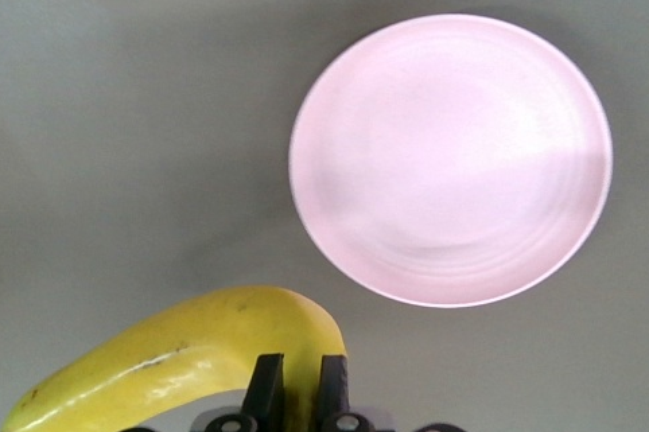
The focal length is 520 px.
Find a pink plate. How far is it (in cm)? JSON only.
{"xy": [450, 140], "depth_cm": 33.8}
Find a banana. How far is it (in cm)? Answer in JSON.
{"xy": [193, 351], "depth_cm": 18.2}
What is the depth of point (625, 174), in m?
0.335
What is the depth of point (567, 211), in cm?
33.4
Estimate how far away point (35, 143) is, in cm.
39.8
